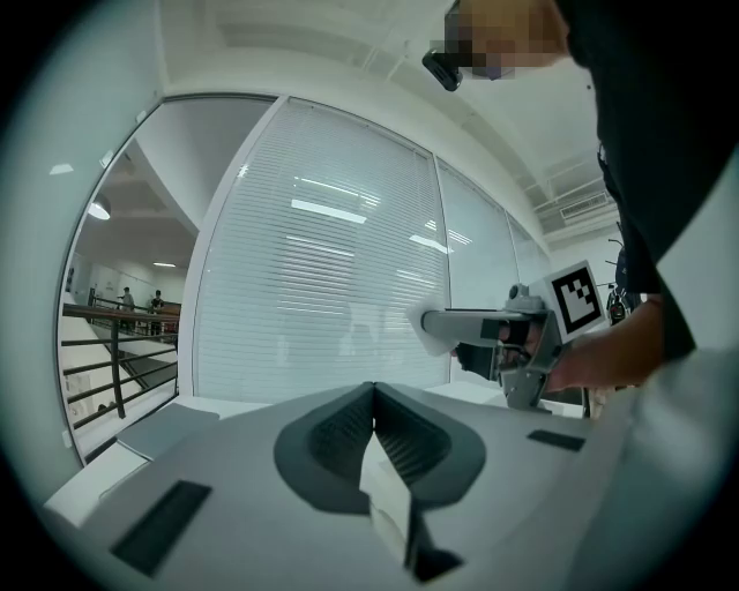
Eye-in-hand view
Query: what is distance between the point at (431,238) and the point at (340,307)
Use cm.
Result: About 59.7 centimeters.
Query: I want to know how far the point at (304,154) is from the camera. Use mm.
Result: Estimated at 638 millimeters.
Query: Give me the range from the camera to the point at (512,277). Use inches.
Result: Close to 49.0 inches.
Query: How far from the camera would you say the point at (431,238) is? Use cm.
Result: 85.7 centimeters or so.
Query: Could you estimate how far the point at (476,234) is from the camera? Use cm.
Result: I'd say 107.4 centimeters.
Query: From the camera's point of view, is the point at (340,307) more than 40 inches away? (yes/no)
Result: no
